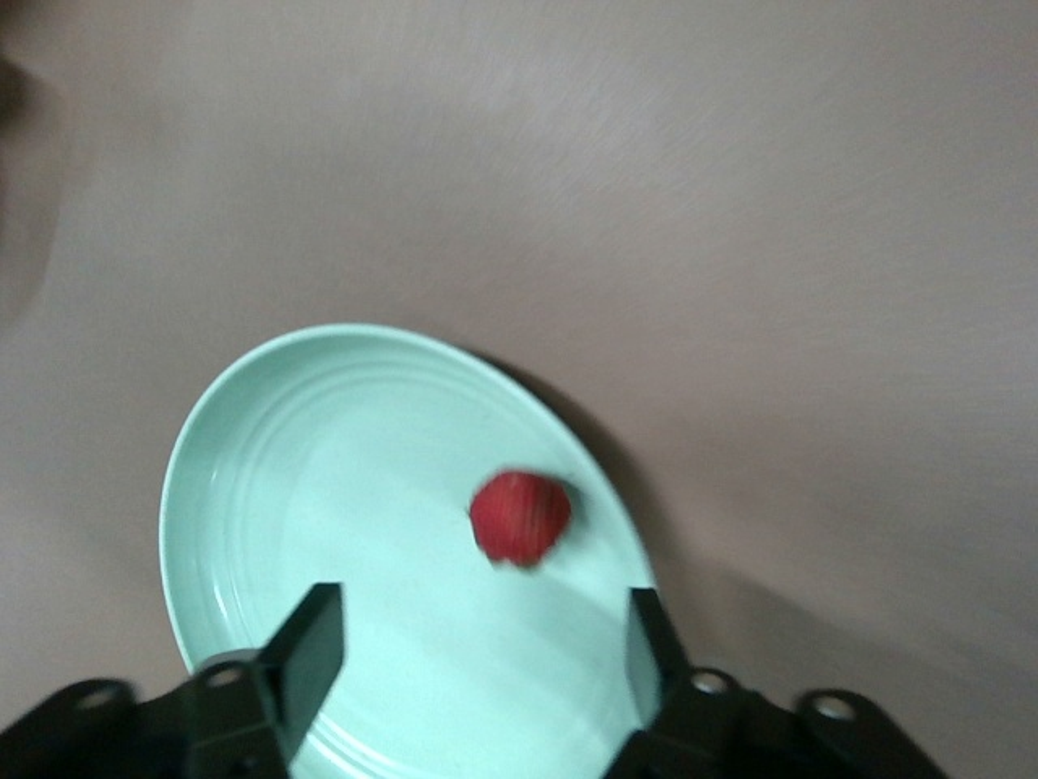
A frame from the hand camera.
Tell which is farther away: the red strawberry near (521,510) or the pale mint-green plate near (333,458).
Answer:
pale mint-green plate
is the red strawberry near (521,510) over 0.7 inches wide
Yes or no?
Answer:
Yes
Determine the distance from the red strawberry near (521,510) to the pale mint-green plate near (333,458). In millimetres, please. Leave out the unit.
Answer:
86
